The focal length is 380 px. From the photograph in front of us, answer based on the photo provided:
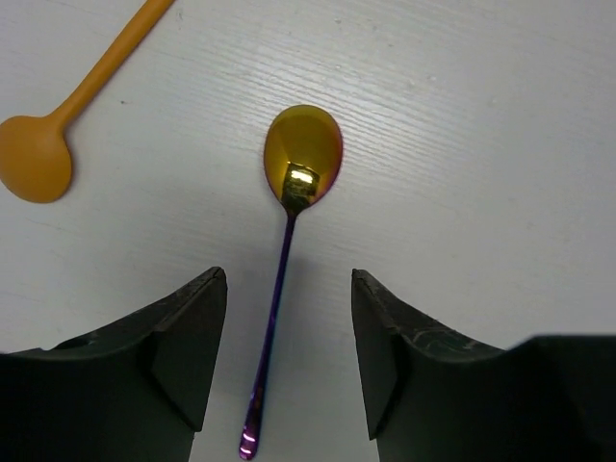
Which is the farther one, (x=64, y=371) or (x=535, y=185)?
(x=535, y=185)

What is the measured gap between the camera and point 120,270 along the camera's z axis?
20.7 cm

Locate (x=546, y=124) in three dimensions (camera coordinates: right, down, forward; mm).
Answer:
(132, -59, 201)

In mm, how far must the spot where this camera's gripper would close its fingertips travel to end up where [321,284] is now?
65

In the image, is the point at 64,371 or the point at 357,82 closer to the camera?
the point at 64,371

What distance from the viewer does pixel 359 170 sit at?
202mm

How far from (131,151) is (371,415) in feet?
0.559

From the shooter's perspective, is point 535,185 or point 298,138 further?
point 535,185

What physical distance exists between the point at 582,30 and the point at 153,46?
221mm

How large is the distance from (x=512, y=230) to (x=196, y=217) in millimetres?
175

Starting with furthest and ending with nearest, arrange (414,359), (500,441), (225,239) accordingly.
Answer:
(225,239) → (414,359) → (500,441)

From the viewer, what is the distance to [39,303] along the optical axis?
209 mm

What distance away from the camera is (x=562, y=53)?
0.642 feet

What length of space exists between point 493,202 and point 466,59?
0.077 meters

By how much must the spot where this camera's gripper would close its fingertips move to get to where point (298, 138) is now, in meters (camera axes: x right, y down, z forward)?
(0.004, -0.063, 0.034)

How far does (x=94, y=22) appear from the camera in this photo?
18.6cm

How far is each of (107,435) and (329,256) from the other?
0.155 metres

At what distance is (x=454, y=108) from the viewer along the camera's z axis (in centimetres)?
19.8

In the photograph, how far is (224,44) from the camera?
0.621ft

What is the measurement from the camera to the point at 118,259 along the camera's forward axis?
20.6cm

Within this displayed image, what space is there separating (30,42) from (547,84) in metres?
0.266

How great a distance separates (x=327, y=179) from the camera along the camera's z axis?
0.620 feet

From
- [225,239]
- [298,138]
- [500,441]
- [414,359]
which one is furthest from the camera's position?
[225,239]

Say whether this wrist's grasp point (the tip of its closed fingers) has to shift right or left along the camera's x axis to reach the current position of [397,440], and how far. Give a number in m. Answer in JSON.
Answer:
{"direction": "right", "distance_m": 0.026}

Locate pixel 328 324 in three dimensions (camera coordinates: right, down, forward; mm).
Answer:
(16, 51, 216)

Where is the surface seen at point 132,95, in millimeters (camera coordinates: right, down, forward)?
(-86, -71, 192)

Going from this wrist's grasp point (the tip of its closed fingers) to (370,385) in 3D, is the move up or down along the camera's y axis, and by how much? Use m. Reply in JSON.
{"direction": "down", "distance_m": 0.025}
